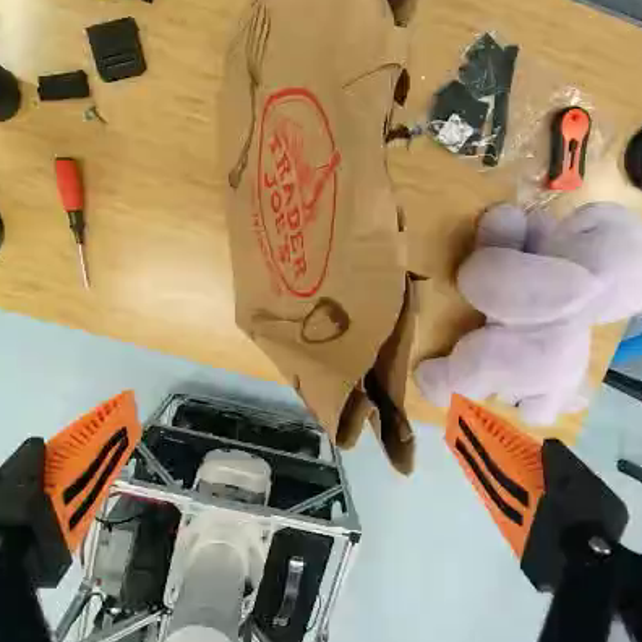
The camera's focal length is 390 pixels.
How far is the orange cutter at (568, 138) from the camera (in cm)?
49.0
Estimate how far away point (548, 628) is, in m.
0.09
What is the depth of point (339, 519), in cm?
83.0
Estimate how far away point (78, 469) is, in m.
0.13
